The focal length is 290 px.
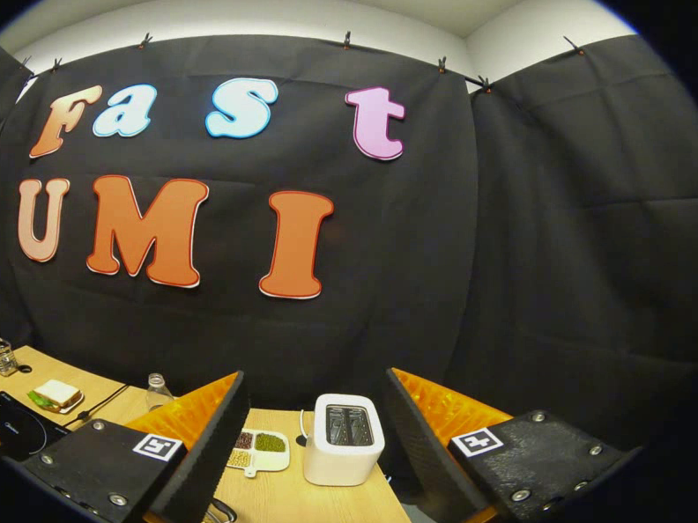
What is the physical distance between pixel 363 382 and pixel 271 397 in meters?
0.25

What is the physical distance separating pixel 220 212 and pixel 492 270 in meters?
0.70

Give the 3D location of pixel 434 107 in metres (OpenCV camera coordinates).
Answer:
(0.277, -0.521, 0.740)

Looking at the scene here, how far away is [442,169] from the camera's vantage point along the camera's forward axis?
74.8cm

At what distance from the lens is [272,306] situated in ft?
2.09

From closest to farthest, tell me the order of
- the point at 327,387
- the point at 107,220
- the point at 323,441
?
the point at 323,441
the point at 107,220
the point at 327,387

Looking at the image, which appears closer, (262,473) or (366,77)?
(262,473)

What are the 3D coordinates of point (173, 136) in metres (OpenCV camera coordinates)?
(-0.399, -0.347, 0.536)

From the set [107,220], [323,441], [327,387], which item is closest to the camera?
[323,441]

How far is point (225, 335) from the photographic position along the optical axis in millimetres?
614

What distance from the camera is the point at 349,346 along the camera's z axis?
69.9cm

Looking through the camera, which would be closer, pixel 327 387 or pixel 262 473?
pixel 262 473

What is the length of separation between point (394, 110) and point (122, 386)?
3.636 ft

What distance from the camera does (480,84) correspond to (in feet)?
2.83

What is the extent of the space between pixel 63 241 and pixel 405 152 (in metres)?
0.94

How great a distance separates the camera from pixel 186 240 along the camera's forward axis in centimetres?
55.7

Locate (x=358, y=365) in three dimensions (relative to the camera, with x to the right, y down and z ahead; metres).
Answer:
(0.031, 0.302, 0.707)

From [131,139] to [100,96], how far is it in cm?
29.6

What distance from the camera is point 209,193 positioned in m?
0.56

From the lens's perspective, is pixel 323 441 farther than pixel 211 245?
No

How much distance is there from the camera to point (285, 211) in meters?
0.61

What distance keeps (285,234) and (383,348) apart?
1.324ft

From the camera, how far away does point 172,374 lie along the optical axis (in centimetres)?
58.7
